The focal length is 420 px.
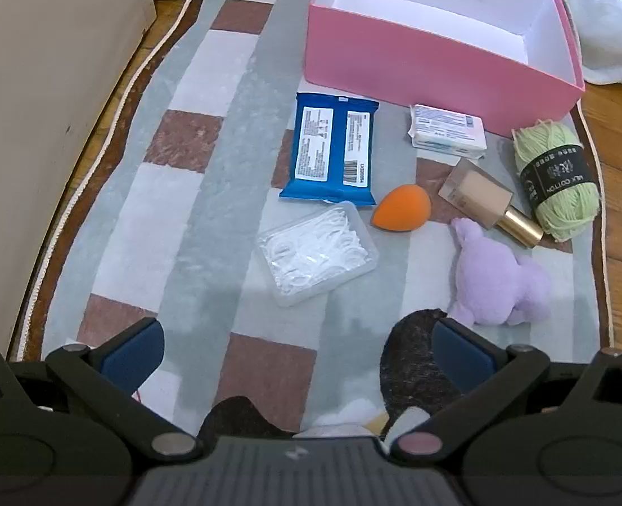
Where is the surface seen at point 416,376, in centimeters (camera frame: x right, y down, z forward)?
(8.7, 10.2, 33.0)

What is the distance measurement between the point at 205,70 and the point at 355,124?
18.0cm

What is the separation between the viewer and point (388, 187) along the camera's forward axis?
15.31 inches

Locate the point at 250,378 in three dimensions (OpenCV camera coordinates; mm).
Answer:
(-47, 99, 319)

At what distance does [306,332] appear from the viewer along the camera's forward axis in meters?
0.336

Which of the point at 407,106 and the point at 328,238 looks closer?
the point at 328,238

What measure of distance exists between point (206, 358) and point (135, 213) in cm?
14.7

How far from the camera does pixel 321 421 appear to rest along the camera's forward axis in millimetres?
312

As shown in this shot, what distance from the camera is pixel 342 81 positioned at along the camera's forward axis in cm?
41.2

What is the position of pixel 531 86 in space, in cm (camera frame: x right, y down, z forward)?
(21.5, -15.6, 34.2)

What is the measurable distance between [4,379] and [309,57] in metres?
0.395

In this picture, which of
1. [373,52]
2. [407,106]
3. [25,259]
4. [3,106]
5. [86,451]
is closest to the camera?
[86,451]

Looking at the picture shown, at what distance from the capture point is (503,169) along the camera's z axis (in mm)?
410

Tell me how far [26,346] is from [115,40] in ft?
1.067

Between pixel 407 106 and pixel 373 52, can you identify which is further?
pixel 407 106

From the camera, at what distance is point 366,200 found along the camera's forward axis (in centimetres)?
36.5

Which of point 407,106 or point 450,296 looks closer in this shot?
point 450,296

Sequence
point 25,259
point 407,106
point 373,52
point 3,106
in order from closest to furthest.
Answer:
point 3,106 < point 25,259 < point 373,52 < point 407,106

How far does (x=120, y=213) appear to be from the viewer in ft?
1.170

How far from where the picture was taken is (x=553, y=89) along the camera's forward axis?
336mm

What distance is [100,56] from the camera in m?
0.357

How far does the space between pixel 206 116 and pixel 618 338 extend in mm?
498

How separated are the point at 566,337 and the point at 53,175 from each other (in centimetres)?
51.4
